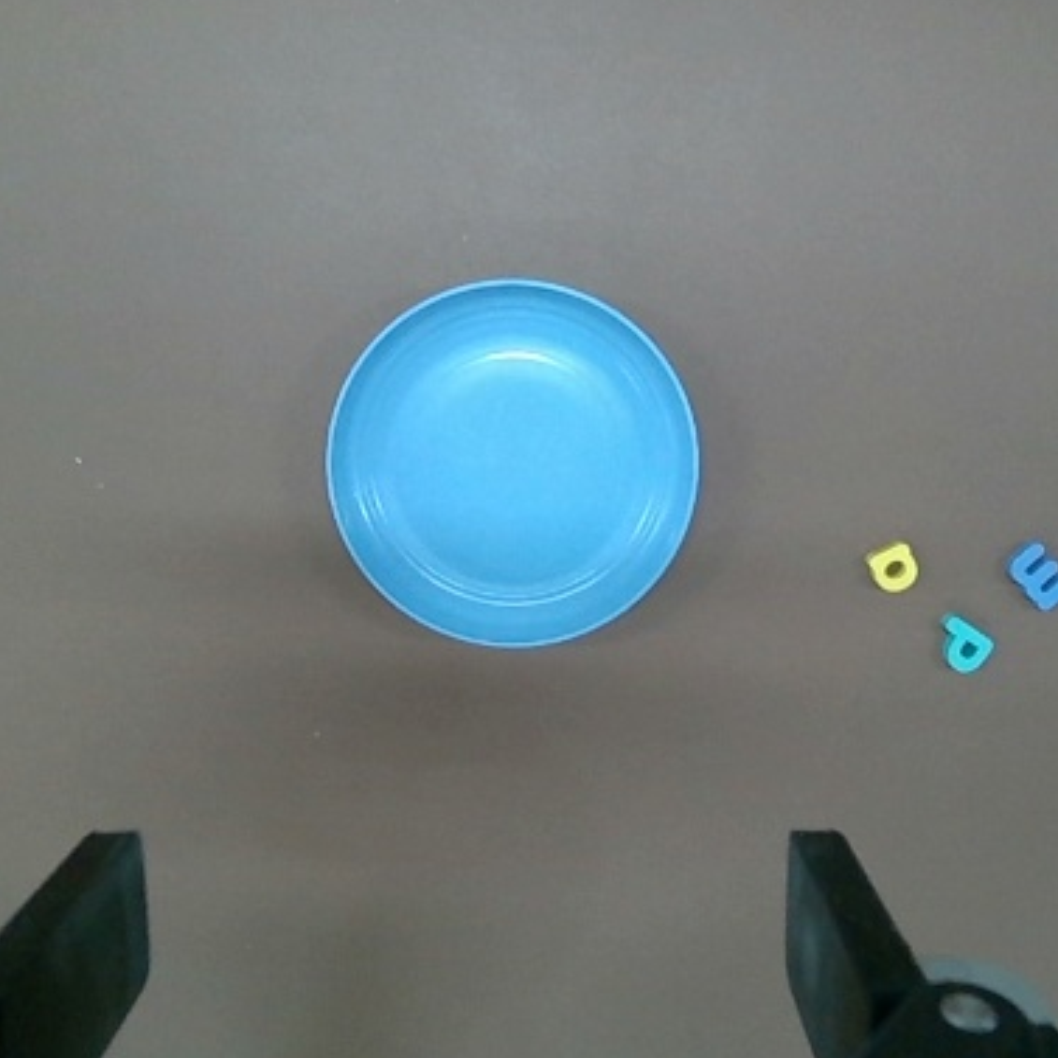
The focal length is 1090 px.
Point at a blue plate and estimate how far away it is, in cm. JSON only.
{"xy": [514, 439], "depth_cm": 59.8}
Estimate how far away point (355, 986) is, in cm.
64.4
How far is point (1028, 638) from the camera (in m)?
0.62
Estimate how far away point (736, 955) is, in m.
0.65
